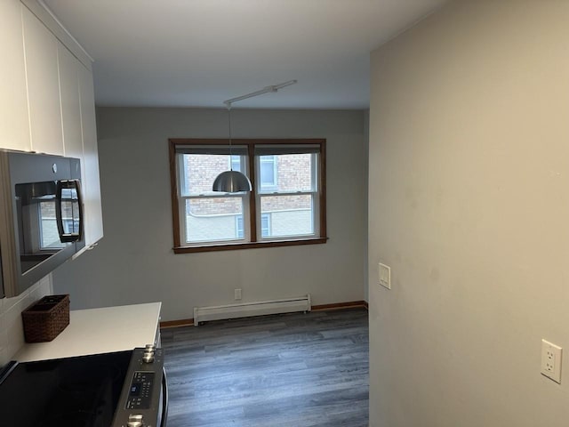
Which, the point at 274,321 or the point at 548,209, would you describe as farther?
the point at 274,321

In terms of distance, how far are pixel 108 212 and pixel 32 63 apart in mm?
3060

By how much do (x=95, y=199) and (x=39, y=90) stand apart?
0.87 metres

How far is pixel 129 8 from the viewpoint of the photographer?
156cm

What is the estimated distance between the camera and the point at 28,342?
1986mm

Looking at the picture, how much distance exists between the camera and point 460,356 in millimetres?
1610

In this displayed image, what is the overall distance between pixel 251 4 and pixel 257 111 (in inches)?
118

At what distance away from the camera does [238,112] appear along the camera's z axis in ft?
14.6

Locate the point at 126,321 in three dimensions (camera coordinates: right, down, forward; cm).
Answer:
(-92, 63, 227)

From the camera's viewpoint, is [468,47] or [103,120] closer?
[468,47]

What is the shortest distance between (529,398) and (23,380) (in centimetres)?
193

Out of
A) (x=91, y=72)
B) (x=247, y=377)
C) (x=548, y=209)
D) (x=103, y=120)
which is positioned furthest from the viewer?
(x=103, y=120)

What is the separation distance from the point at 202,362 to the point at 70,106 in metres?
2.63

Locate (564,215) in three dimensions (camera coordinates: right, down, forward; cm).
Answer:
(82, 1, 114)

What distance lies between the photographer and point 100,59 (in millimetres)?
2271

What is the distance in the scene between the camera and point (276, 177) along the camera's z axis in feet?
15.4

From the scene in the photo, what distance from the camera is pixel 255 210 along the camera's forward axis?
4625mm

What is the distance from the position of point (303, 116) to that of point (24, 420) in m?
3.95

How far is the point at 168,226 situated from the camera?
4398 mm

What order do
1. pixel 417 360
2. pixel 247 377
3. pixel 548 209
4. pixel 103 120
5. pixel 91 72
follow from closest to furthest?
pixel 548 209 → pixel 417 360 → pixel 91 72 → pixel 247 377 → pixel 103 120

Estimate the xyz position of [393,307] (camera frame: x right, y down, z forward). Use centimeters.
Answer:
(59, 51, 211)

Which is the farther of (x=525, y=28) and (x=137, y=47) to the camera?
(x=137, y=47)

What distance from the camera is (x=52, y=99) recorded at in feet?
5.20
